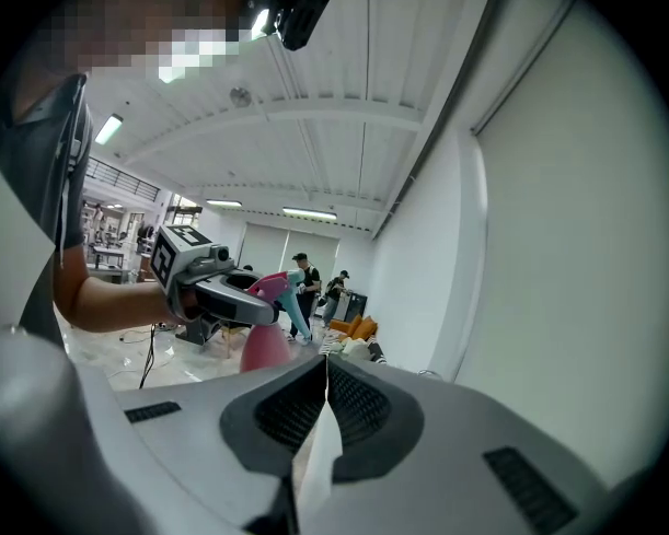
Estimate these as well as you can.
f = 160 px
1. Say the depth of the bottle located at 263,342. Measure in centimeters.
roughly 16 cm
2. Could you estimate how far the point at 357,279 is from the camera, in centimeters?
roughly 437 cm
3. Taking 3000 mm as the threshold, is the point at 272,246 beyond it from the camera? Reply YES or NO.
YES
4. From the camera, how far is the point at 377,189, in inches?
roughly 101 in
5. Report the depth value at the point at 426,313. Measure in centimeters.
roughly 94 cm
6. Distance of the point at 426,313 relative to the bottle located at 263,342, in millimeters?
roughly 1040 mm
